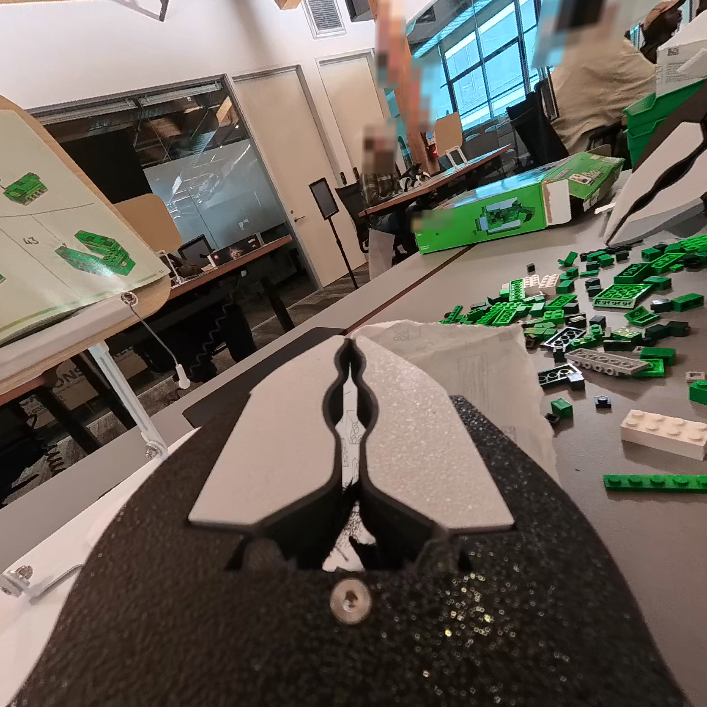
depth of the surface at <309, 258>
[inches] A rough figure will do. About 170 inches
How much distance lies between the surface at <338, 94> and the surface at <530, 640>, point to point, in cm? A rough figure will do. About 551 centimetres
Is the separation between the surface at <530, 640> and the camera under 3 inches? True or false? True
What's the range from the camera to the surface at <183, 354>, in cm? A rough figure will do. About 163 centimetres
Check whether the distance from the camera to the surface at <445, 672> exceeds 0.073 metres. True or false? False
